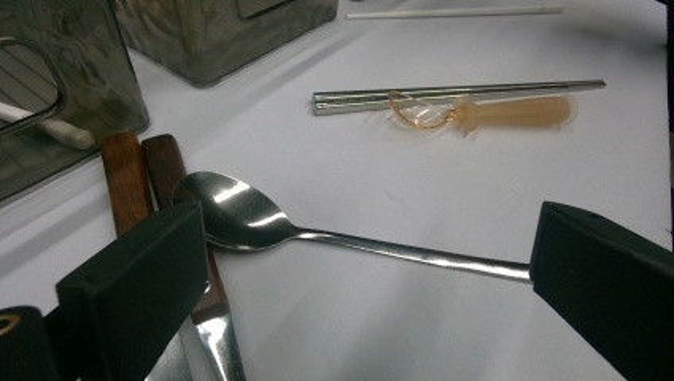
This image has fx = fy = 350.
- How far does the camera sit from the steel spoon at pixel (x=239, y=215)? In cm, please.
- Its depth is about 14.3cm.
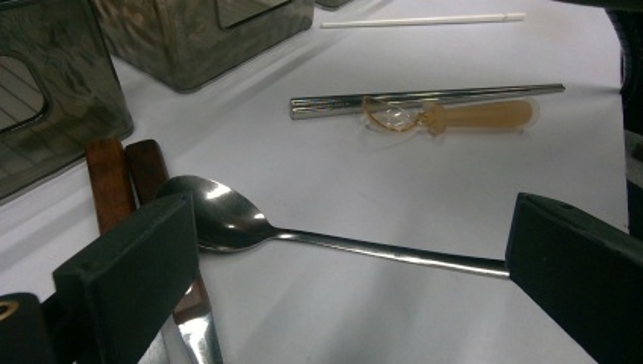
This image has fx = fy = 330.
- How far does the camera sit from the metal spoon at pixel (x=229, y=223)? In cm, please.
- Its depth is about 14.5cm.
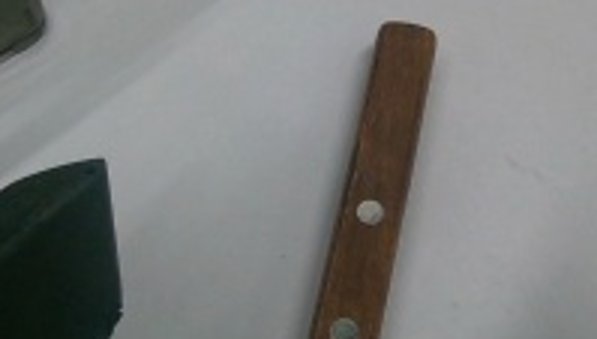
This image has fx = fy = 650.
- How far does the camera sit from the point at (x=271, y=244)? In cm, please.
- Its depth is about 15.2cm.
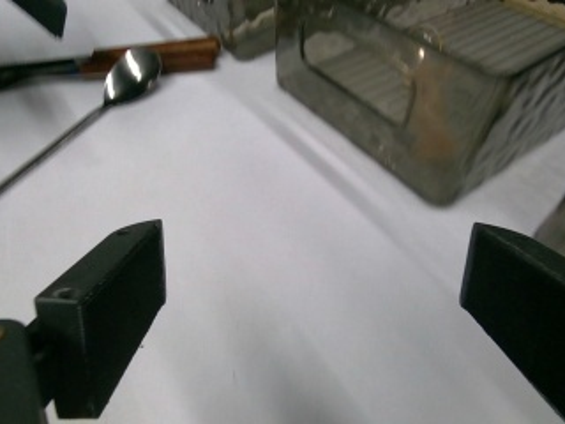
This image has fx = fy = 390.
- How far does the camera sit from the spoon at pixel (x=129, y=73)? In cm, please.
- Its depth is about 26.0cm.
